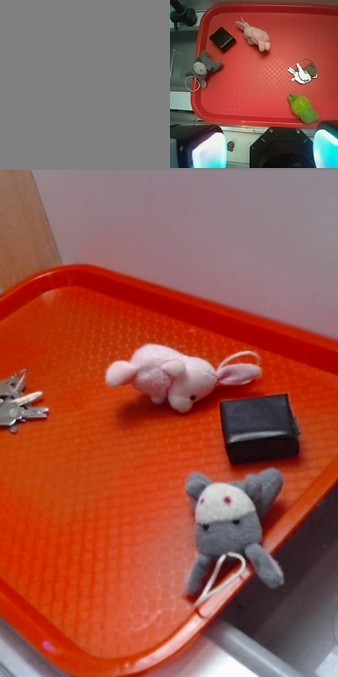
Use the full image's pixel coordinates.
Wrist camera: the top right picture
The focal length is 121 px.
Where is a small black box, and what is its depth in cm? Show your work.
Location: (222, 38)
Endpoints: (215, 31), (230, 46)
Apparent span = √((230 - 215)² + (46 - 31)²) = 21 px
Real span ≈ 5.5 cm
Depth = focal length × real span / apparent span = 121 × 5.5 / 21 = 31.7 cm
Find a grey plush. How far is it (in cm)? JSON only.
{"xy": [202, 67], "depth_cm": 27.1}
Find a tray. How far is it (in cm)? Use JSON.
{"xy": [264, 105], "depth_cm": 29.0}
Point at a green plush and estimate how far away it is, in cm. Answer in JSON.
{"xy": [302, 108], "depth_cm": 25.6}
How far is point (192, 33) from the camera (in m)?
0.326
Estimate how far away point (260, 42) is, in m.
0.271
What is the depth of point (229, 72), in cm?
29.8
